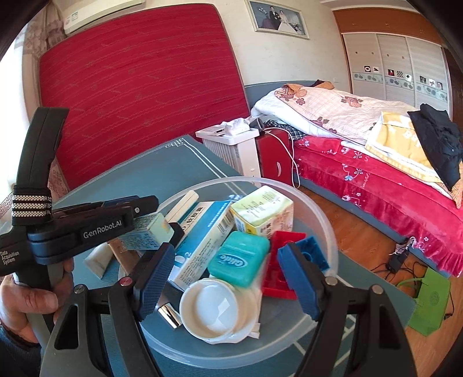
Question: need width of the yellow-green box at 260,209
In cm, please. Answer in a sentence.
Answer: The estimated width of the yellow-green box at 260,209 is 6.2 cm.

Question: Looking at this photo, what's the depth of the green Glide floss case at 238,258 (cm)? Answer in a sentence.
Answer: The z-distance from the camera to the green Glide floss case at 238,258 is 13.7 cm.

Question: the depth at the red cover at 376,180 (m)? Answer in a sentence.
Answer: The range from the camera to the red cover at 376,180 is 0.778 m.

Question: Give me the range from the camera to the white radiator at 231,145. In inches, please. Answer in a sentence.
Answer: The distance between the lens and the white radiator at 231,145 is 37.3 in.

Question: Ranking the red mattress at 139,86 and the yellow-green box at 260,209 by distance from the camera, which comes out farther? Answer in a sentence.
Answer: Of the red mattress at 139,86 and the yellow-green box at 260,209, the more distant from the viewpoint is the red mattress.

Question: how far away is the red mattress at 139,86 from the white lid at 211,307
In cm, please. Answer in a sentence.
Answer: A string stretched from the white lid at 211,307 to the red mattress at 139,86 would measure 144.0 cm.

